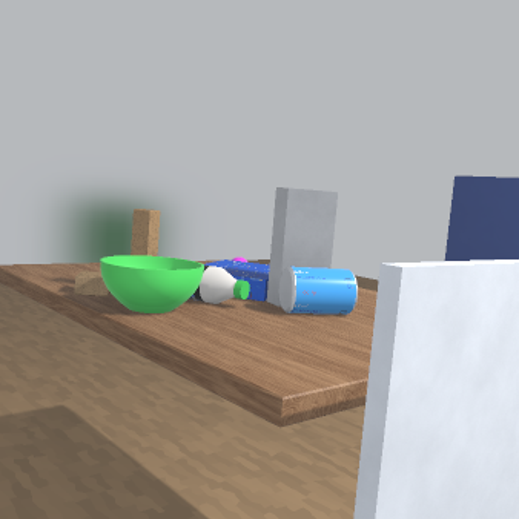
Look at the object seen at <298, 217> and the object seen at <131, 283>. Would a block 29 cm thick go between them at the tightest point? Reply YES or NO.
NO
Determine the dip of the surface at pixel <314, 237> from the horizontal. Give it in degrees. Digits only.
90
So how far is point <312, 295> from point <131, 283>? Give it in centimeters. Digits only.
28
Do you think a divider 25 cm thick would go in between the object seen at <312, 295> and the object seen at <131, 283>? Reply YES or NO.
NO
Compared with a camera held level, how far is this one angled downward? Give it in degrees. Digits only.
7
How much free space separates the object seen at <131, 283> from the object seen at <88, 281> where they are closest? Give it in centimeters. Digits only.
3
